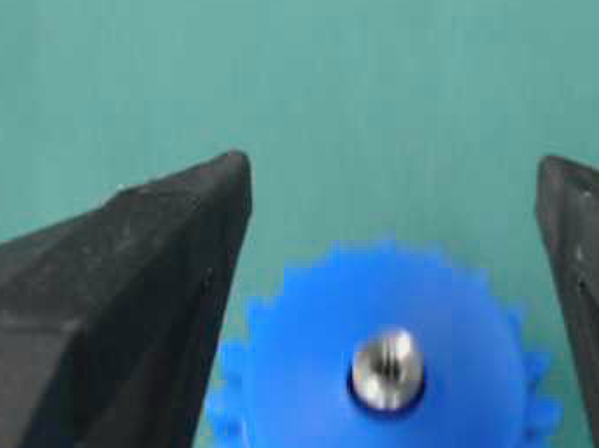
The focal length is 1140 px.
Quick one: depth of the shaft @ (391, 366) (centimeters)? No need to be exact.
Around 19 cm
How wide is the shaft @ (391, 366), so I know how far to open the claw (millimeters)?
Around 12 mm
